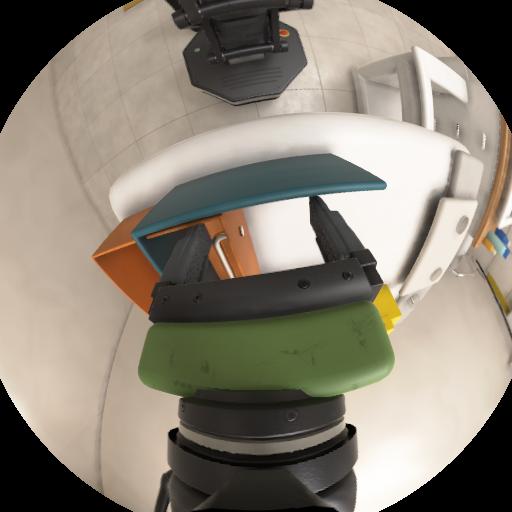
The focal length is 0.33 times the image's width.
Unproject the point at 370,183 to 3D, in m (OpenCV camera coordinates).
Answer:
(0.084, -0.053, 0.098)

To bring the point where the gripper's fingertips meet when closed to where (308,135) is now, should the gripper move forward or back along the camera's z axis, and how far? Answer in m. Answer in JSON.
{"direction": "forward", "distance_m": 0.023}

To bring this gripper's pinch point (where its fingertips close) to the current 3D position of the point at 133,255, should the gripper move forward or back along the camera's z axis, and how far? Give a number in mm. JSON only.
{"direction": "forward", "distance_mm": 96}

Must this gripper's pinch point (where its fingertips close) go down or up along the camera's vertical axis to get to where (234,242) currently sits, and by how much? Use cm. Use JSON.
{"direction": "down", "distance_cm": 2.0}

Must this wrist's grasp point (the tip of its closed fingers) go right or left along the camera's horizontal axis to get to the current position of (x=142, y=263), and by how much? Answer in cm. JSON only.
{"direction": "left", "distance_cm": 20.9}

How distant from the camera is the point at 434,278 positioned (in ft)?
0.95

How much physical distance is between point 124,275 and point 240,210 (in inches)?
8.36

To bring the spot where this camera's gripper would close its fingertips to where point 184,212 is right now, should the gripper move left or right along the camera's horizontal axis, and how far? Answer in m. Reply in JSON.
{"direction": "left", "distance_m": 0.055}

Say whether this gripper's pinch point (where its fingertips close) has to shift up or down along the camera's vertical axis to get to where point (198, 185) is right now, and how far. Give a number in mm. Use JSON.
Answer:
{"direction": "up", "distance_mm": 45}

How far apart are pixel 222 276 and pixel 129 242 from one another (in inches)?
7.79

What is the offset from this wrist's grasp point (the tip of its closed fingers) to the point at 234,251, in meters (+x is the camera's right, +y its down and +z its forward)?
(-0.021, 0.028, 0.006)

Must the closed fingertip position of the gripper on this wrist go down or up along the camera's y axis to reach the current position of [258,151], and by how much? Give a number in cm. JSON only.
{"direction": "up", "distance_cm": 9.9}

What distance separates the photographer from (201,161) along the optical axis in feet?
0.64

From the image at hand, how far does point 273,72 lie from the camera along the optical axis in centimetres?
41.9

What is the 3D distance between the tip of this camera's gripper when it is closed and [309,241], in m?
0.16

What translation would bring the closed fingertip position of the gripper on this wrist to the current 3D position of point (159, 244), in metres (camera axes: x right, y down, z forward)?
(-0.103, 0.020, 0.012)

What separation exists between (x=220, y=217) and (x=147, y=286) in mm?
238

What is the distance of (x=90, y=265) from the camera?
0.96 meters

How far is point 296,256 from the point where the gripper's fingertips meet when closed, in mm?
177

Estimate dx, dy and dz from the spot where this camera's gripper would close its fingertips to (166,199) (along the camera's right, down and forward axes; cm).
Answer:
(-10.1, -3.1, 1.7)
